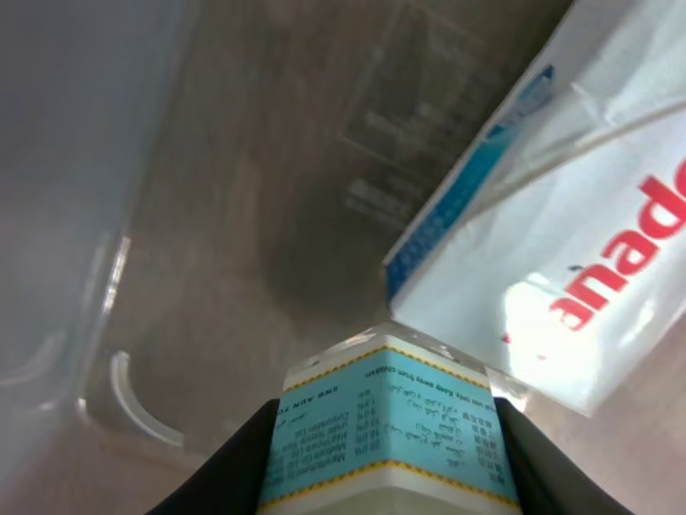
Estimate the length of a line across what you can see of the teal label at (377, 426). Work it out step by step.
Actual size ≈ 3.7 cm
Endpoints: (276, 426), (499, 426)
Size in pixels = 499 - 276 = 223 px
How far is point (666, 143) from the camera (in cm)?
6.4
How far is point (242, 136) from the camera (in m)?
0.10
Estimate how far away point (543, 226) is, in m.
0.07
